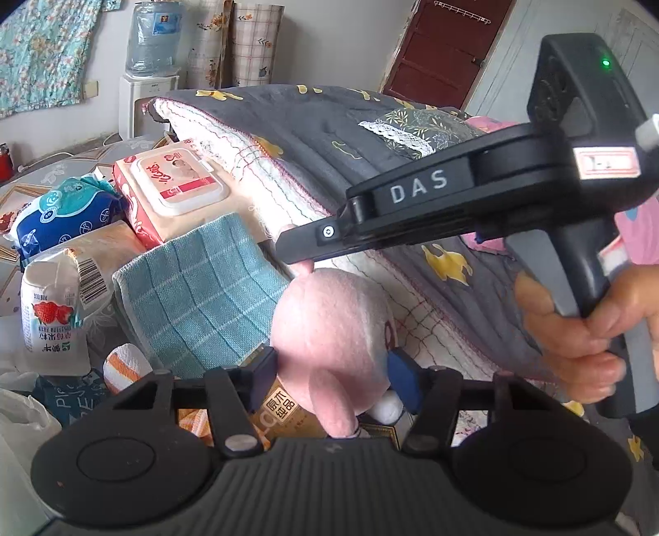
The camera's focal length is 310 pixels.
the point at (385, 258) depth estimate	26 centimeters
more remote of the point at (86, 213) and the point at (220, 171)	the point at (220, 171)
the point at (404, 276) distance from viewpoint	26 centimeters
depth to the point at (517, 246)	13 centimeters
